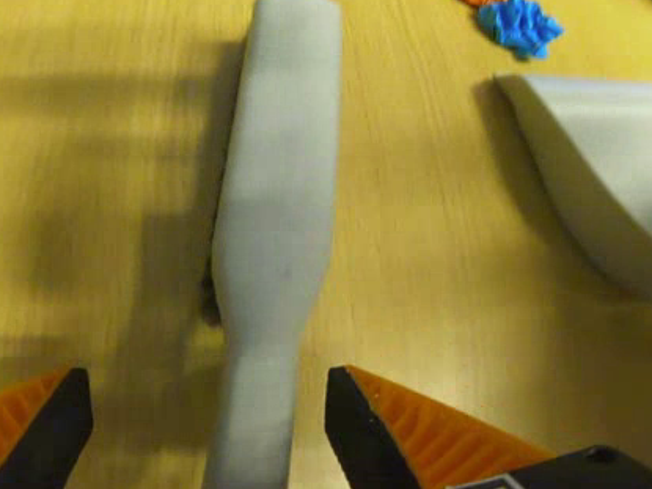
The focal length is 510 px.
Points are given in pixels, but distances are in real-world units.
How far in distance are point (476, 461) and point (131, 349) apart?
13.7 cm

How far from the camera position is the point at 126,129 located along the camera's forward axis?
8.10 inches

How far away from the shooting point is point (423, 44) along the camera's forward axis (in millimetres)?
255

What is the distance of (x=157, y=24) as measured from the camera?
0.733 feet

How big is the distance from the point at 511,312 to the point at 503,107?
4.82 inches

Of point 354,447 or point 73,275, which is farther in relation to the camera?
point 73,275

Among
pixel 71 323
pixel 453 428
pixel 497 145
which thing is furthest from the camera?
pixel 497 145

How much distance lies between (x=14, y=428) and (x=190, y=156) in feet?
0.493

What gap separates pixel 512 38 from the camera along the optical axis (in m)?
0.267

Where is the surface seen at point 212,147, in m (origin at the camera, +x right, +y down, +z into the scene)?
(-0.050, -0.049, 0.213)

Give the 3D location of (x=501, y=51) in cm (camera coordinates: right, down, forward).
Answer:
(11.2, -12.3, 27.0)

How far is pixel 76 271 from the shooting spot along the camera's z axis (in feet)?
0.609

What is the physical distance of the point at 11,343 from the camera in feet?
0.562

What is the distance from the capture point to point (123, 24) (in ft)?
0.718

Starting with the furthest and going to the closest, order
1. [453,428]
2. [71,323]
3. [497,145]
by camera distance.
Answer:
1. [497,145]
2. [71,323]
3. [453,428]

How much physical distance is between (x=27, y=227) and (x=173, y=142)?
7.8 cm

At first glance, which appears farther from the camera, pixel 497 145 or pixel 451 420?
pixel 497 145

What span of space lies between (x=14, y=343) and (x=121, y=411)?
5.3 cm

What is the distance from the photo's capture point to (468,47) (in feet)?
0.864

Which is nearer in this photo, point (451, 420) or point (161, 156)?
point (451, 420)

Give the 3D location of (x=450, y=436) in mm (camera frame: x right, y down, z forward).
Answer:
(32, 54, 113)

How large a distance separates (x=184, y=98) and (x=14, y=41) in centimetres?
10.1

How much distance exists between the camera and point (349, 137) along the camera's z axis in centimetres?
22.6
